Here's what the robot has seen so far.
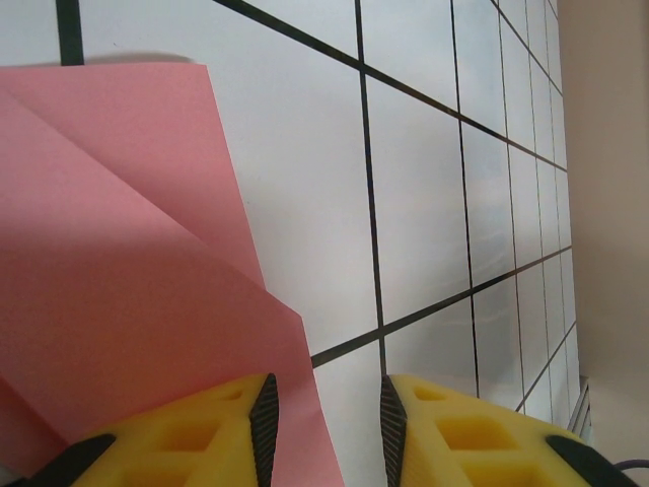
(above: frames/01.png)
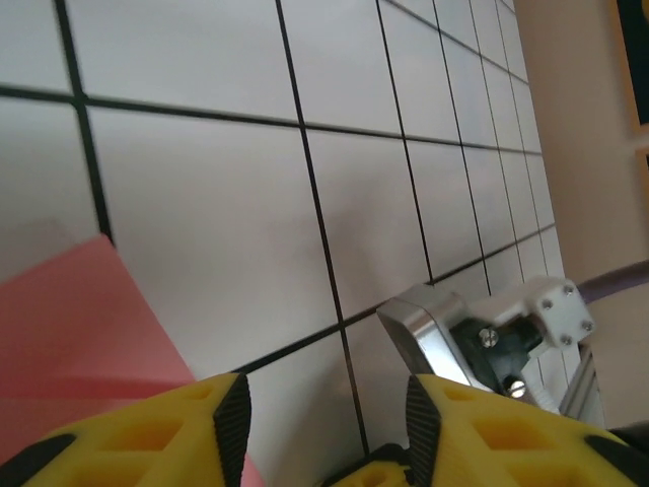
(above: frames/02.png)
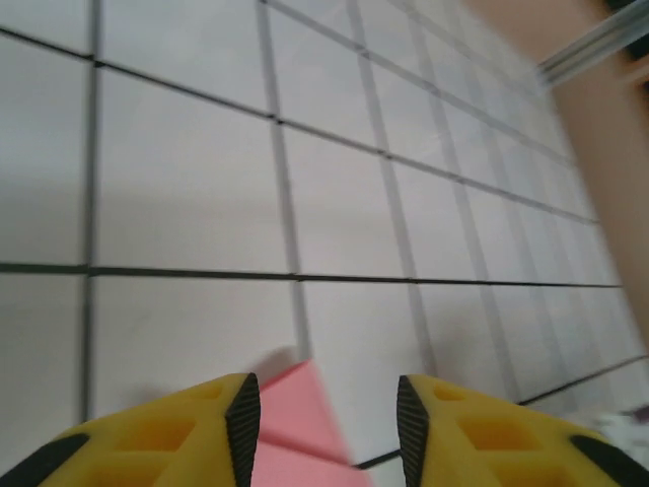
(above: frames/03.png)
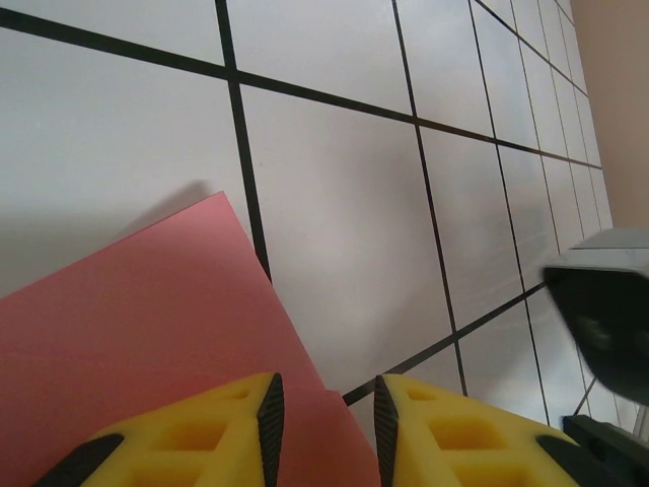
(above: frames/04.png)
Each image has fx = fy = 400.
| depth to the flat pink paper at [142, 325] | 85 mm. |
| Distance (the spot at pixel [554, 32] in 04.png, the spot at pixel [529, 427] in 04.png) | 518 mm. |
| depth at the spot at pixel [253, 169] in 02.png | 170 mm. |
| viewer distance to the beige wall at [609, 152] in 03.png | 678 mm. |
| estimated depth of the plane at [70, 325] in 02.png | 113 mm. |
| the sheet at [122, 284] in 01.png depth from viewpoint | 75 mm. |
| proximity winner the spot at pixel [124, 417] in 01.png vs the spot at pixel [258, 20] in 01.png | The spot at pixel [124, 417] in 01.png. |
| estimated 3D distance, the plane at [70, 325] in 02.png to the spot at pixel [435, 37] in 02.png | 342 mm. |
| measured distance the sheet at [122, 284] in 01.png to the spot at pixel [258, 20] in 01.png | 80 mm. |
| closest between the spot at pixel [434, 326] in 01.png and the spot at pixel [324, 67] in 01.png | The spot at pixel [324, 67] in 01.png. |
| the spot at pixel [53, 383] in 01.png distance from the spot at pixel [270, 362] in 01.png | 48 mm. |
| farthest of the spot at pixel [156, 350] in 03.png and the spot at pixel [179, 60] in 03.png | The spot at pixel [179, 60] in 03.png. |
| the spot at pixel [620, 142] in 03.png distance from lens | 669 mm. |
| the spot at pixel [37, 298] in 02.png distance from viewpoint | 108 mm. |
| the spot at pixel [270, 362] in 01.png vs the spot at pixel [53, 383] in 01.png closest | The spot at pixel [53, 383] in 01.png. |
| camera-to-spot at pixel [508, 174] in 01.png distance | 302 mm. |
